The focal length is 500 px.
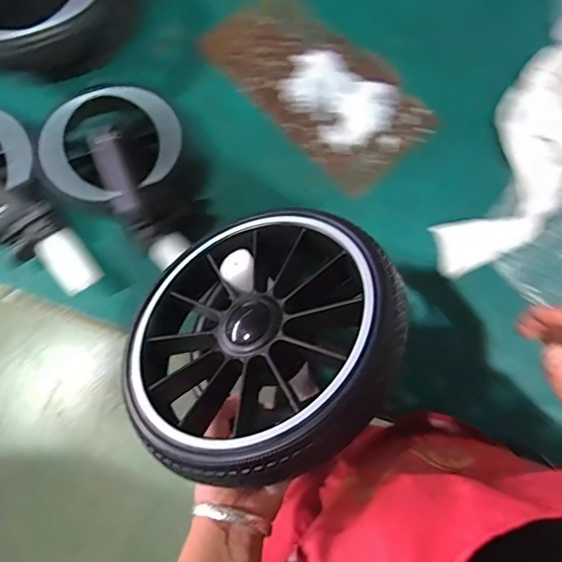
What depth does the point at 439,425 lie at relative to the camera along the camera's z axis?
50.4 cm

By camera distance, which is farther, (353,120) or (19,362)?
(19,362)

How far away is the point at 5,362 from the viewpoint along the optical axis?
1239 millimetres

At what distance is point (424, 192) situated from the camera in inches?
24.25

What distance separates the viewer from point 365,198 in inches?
24.19

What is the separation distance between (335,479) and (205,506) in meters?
0.13

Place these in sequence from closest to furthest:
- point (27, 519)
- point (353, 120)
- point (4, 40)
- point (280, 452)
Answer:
1. point (280, 452)
2. point (4, 40)
3. point (353, 120)
4. point (27, 519)

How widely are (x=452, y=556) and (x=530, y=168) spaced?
1.642ft

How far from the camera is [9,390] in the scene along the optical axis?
4.078ft

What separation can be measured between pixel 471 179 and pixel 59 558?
1270 mm

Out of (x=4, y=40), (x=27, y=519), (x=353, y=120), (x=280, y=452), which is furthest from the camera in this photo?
(x=27, y=519)

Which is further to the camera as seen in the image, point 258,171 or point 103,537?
point 103,537

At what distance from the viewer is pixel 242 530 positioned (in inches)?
15.85

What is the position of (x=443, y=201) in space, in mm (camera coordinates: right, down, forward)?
(200, -98, 612)

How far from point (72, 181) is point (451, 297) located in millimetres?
459

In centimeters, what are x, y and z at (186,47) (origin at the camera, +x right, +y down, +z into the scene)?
(-12.4, -30.6, 65.4)

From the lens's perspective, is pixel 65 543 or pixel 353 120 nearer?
pixel 353 120

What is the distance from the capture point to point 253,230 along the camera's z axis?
1.454 feet

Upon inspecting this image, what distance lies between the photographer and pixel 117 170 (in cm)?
57.5

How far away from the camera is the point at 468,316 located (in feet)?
1.92

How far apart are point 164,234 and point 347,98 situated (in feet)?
0.93

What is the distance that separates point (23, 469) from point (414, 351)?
3.625 feet

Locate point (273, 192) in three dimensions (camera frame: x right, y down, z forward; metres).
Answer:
(-0.010, -0.109, 0.614)
